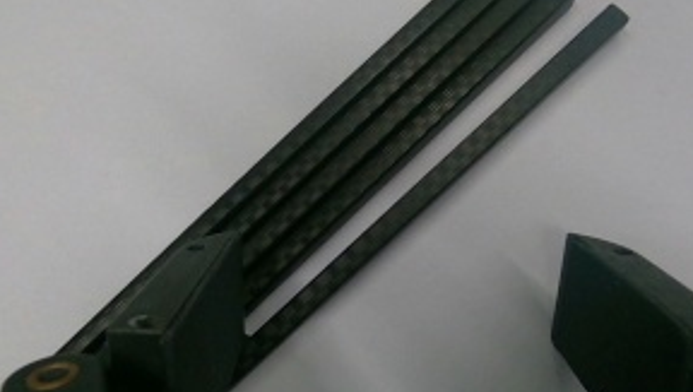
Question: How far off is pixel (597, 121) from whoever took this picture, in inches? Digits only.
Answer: 4.9

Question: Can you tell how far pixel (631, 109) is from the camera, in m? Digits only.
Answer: 0.124

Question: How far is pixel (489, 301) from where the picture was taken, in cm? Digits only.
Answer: 10.9

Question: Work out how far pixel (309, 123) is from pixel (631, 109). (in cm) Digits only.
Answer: 7.6

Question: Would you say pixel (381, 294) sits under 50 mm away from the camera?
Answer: No.

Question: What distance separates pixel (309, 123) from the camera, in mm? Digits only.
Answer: 121

